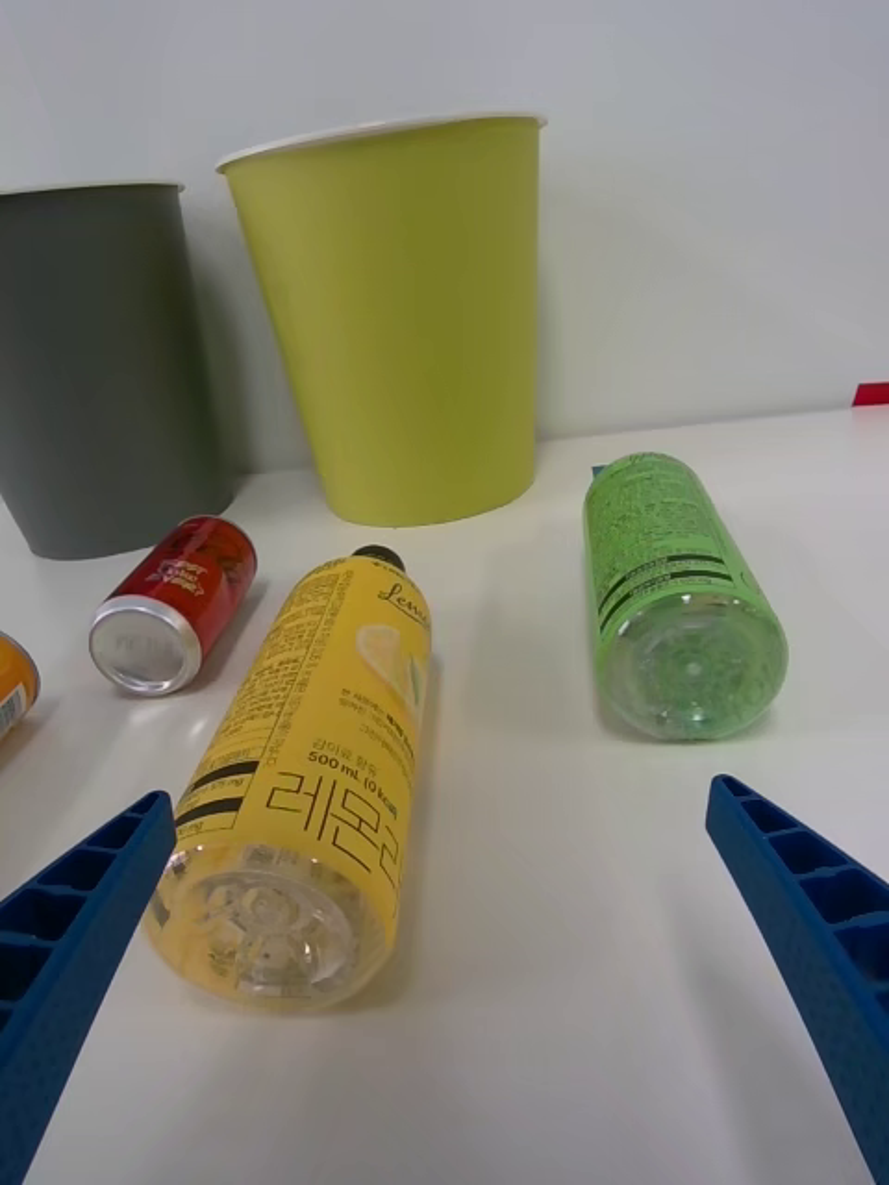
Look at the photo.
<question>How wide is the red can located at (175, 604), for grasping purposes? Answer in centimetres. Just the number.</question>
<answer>5.1</answer>
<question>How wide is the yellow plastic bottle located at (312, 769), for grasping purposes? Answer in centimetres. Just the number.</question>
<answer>5.9</answer>
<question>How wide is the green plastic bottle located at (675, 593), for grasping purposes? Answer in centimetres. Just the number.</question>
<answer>6.1</answer>
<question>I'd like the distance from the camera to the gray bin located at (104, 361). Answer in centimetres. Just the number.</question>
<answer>46.3</answer>
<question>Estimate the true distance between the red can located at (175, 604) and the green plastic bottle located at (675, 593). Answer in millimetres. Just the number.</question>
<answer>218</answer>
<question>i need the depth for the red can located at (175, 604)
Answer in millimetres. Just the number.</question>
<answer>329</answer>
